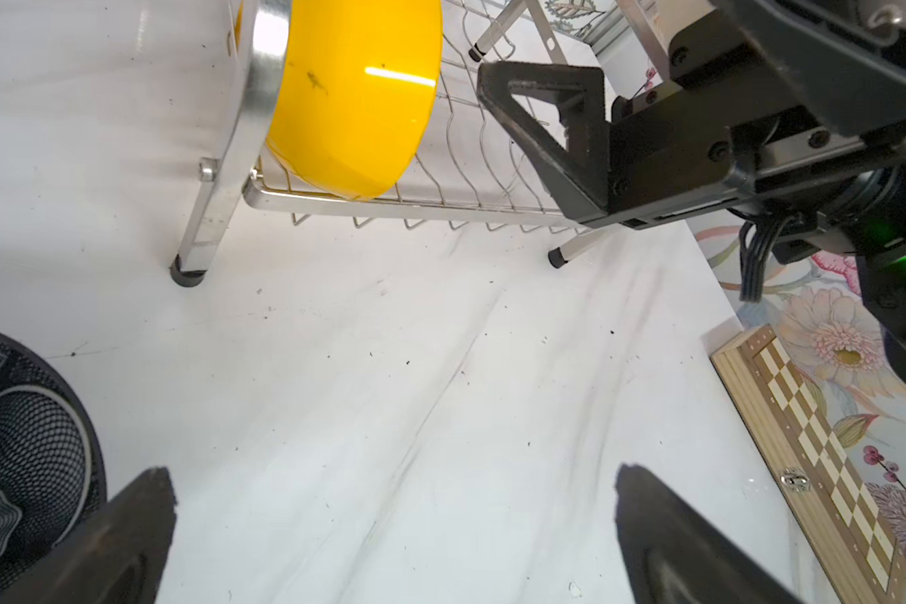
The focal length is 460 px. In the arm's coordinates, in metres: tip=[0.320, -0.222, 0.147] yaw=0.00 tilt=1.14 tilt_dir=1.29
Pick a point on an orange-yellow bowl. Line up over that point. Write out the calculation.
Orange-yellow bowl: pixel (355, 102)
Where the gripper would land: (216, 537)
Offset right in the image: about -0.002 m
Offset up in the image: about 0.134 m
Image right, in the arm's axes = (cos(yaw), sin(yaw)) = (cos(0.00), sin(0.00)) = (1.000, 0.000)
Image up, in the arm's axes = (-sin(yaw), cos(yaw)) = (0.000, 1.000)
Move = offset right * image right + offset up * image up = -0.002 * (1.000, 0.000) + 0.134 * (0.000, 1.000) = (-0.002, 0.134) m
New position = tip + move = (0.320, -0.222) + (-0.002, 0.134) = (0.318, -0.088) m
Length of the move = sqrt((-0.002)^2 + 0.134^2) = 0.134 m
Lined up to begin with (within 0.02 m)? 0.134 >= 0.02, so no
